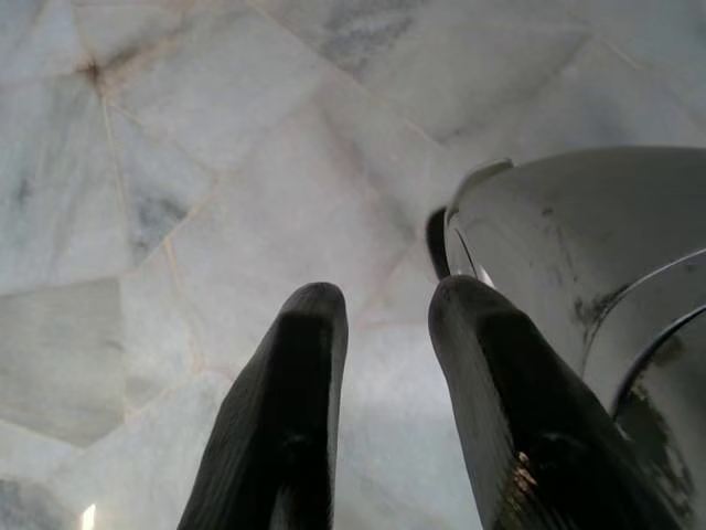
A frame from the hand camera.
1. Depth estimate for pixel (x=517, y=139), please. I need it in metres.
0.620 m
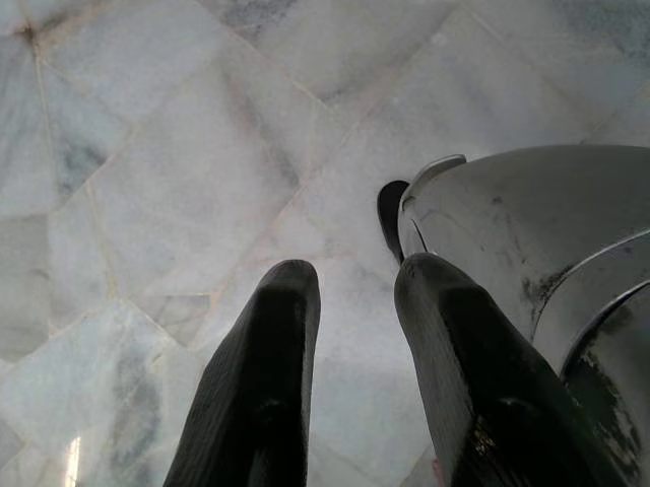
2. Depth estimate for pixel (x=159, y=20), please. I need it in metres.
0.679 m
